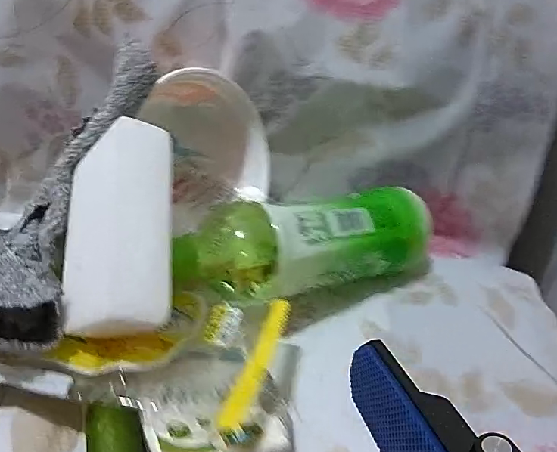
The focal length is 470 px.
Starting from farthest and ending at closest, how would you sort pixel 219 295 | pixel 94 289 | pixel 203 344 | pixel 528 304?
pixel 528 304 → pixel 219 295 → pixel 203 344 → pixel 94 289

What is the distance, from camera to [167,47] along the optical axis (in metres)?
0.349

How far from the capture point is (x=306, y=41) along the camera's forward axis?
35.1cm

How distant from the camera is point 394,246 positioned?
0.338 m

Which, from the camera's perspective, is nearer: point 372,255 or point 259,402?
point 259,402

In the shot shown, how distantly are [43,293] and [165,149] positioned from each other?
0.322 feet

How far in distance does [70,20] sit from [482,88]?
34.5cm

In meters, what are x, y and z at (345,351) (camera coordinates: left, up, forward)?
(-0.049, -0.087, 0.318)

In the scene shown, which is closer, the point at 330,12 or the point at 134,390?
the point at 134,390

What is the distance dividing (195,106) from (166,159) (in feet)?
0.526

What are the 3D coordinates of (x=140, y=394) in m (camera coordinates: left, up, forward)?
(0.068, -0.088, 0.223)

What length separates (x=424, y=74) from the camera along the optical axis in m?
0.358

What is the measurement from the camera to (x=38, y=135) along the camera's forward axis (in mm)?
381

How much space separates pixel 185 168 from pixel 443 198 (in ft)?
0.796

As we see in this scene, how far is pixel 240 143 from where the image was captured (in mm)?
400

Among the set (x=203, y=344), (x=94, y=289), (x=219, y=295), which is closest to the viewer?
(x=94, y=289)

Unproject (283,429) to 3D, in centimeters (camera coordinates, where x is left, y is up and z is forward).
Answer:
(-0.7, -10.6, 22.9)

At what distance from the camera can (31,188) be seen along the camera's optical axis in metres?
0.414

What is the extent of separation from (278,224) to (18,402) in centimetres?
19.6

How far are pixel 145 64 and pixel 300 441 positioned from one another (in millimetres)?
245

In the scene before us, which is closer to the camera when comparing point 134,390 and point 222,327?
point 134,390

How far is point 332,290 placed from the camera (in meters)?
0.363

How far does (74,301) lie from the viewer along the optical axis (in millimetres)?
215
